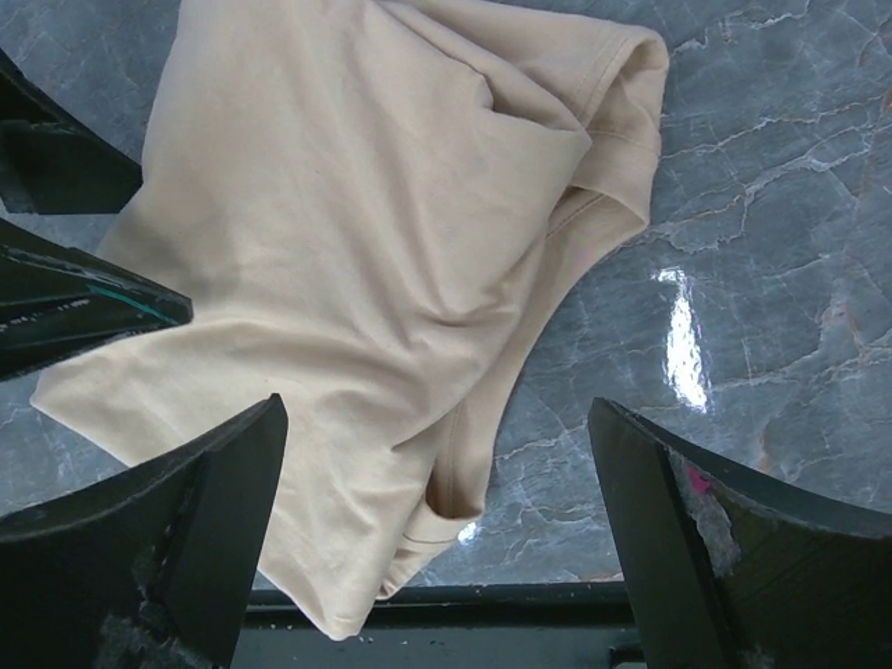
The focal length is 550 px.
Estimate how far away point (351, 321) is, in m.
0.240
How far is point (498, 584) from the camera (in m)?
0.274
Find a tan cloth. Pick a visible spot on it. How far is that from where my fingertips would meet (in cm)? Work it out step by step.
Where the fingertips would meet: at (436, 412), depth ≈ 14.9 cm
Tan cloth: at (385, 181), depth ≈ 22.9 cm
Ahead = object depth − fingertip depth = 22.9 − 14.9 = 8.0 cm
Right of the fingertips ≈ -2.3 cm
Down from the fingertips ≈ -8.6 cm
Total distance = √(ahead² + right² + down²) = √(8.0² + (-2.3)² + (-8.6)²) = 12.0 cm
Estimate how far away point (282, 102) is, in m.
0.235
